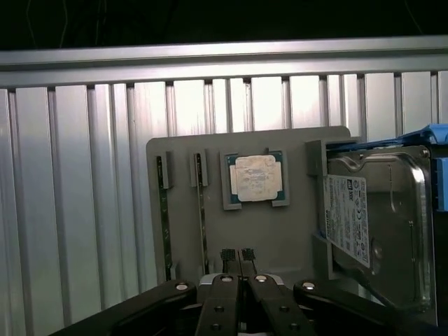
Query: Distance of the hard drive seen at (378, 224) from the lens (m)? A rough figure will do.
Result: 0.17
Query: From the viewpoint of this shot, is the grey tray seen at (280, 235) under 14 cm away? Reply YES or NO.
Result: NO
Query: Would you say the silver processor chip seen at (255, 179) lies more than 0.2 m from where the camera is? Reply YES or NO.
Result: YES
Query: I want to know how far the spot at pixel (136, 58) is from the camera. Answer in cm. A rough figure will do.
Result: 28
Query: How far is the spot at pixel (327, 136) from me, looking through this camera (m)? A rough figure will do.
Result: 0.28
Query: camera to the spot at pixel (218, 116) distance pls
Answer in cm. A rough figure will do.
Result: 28
